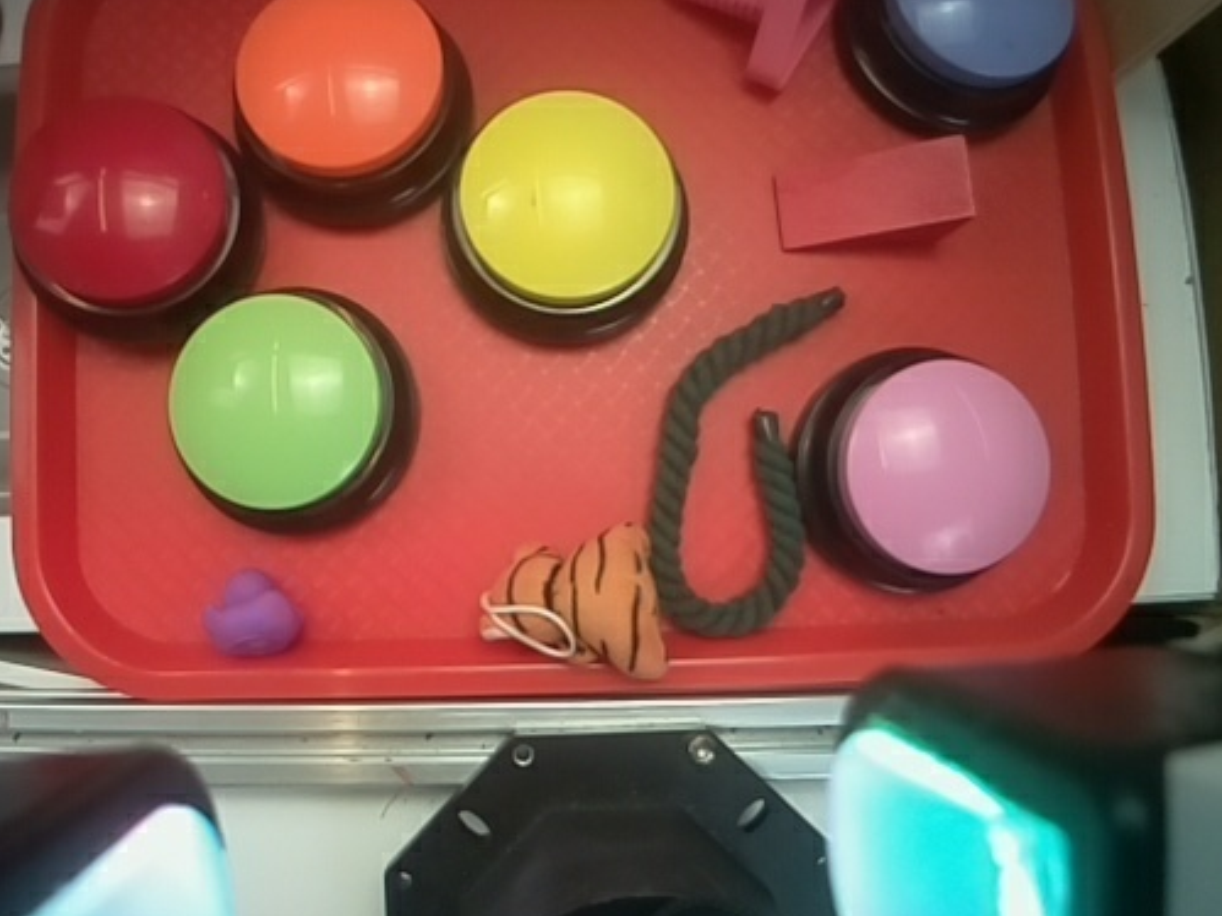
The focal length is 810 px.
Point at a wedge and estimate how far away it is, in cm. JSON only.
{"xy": [875, 197], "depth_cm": 28.4}
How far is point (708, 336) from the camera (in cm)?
29.6
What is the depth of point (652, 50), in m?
0.30
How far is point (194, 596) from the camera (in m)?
0.29
